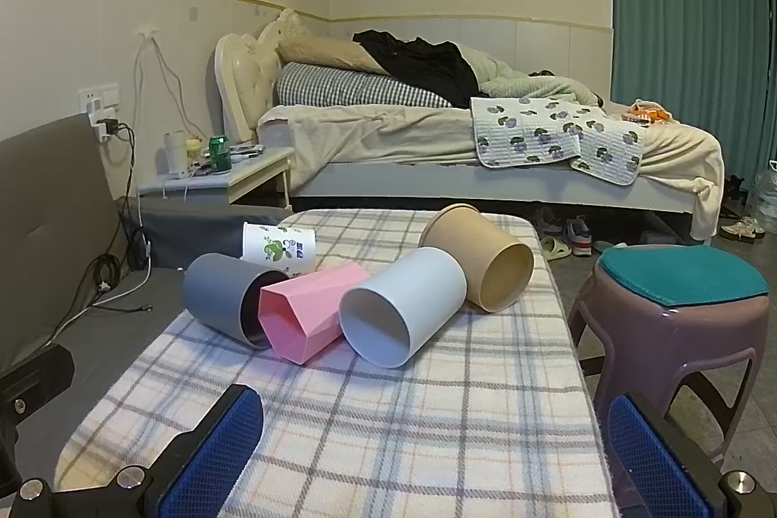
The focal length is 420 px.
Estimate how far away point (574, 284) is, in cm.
148.9
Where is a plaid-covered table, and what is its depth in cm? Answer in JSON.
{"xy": [403, 456], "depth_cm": 24.4}
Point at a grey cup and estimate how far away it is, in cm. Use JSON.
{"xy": [222, 302], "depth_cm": 31.6}
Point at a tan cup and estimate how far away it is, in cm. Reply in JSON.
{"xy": [481, 255], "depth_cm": 36.9}
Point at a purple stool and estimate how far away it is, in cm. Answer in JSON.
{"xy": [674, 316], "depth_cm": 48.7}
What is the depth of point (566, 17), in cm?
249.0
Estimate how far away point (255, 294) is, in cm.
32.0
